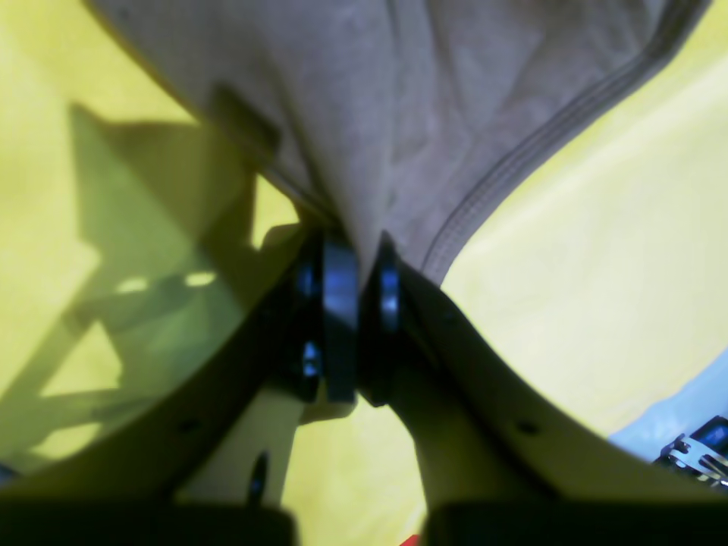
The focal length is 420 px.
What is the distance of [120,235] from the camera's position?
0.343ft

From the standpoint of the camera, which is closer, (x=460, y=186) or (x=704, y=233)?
(x=460, y=186)

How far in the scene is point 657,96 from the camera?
0.482 ft

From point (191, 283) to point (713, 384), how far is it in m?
0.365

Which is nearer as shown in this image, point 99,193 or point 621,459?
point 621,459

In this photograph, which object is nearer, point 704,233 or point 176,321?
point 176,321

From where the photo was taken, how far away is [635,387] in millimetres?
260

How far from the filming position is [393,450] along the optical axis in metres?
0.194

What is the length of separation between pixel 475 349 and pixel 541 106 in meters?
0.094

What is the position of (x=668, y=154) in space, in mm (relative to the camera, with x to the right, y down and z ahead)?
(119, -46, 165)

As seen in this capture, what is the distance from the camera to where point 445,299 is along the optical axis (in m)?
0.091

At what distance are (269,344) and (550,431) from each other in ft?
0.156

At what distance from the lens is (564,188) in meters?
0.151

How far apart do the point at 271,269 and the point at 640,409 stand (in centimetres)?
27.6

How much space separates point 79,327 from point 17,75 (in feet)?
0.207

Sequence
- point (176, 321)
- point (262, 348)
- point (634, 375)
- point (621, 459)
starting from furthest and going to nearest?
1. point (634, 375)
2. point (176, 321)
3. point (262, 348)
4. point (621, 459)

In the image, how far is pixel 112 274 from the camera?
0.108 metres

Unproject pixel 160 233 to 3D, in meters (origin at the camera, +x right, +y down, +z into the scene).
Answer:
(-0.054, -0.010, 0.108)

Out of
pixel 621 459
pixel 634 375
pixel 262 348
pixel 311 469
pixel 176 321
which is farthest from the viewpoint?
pixel 634 375

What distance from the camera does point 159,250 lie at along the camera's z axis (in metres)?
0.110

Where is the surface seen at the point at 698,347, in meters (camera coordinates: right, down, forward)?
(0.216, 0.048, 0.272)

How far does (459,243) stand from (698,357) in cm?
24.3

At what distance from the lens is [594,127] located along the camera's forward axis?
0.142 m
